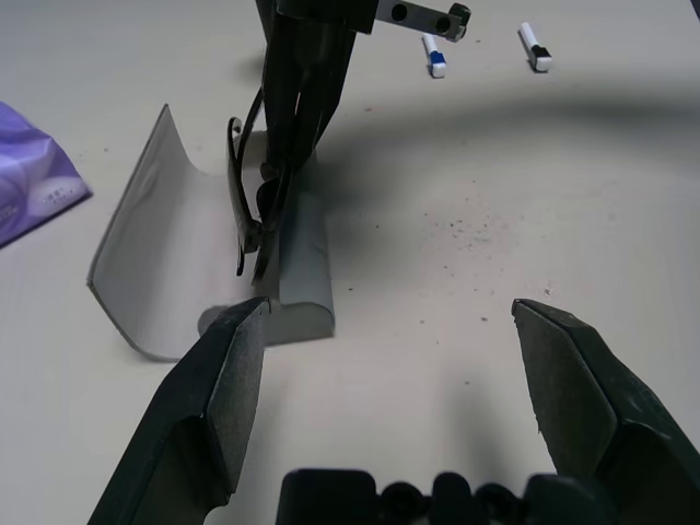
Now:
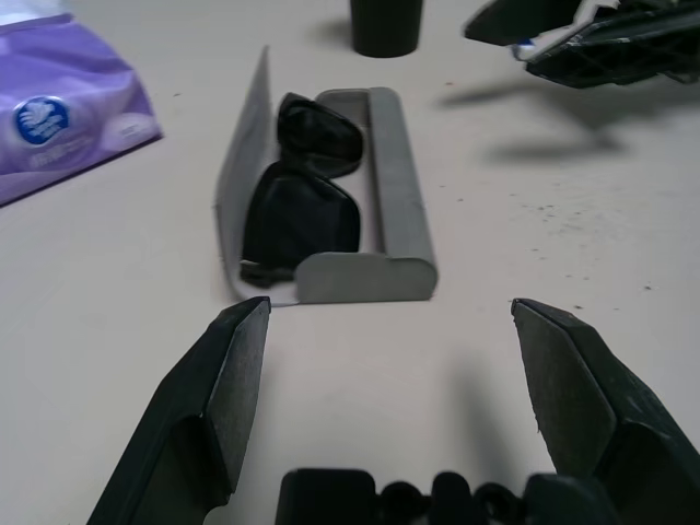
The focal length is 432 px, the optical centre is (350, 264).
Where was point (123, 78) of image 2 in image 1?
[40, 146]
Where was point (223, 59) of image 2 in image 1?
[152, 108]
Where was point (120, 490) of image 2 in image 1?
on the gripper
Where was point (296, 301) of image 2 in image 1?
hidden
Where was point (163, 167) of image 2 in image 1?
[93, 227]
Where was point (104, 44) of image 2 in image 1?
[18, 115]
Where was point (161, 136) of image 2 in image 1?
[90, 194]
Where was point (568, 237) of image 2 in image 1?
[476, 251]
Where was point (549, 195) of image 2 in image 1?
[460, 210]
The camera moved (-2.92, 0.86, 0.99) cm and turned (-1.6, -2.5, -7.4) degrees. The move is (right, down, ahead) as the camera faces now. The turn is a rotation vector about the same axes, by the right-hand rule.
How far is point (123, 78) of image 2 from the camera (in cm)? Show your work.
Match in image 1: (40, 146)
Lens distortion: small
Corrected for the turn = (40, 146) rotated by (1.6, 2.5, 7.4) degrees = (83, 99)
Disparity in x = 83 - 123 = -40 px
Pixels from centre = 83 - 350 = -267 px
Depth = (focal length * move right - pixels from centre * move ahead) / disparity = (432 * (-2.92) - (-267) * 0.99) / (-40) = (-1261.44 - (-264.33)) / (-40) = -997.11 / (-40) = 24.9 cm
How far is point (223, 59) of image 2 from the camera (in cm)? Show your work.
Match in image 1: (152, 108)
Lens distortion: small
Corrected for the turn = (152, 108) rotated by (1.6, 2.5, 7.4) degrees = (194, 74)
Disparity in x = 194 - 223 = -29 px
Pixels from centre = 194 - 350 = -156 px
Depth = (focal length * move right - pixels from centre * move ahead) / disparity = (432 * (-2.92) - (-156) * 0.99) / (-29) = (-1261.44 - (-154.44)) / (-29) = -1107 / (-29) = 38.2 cm
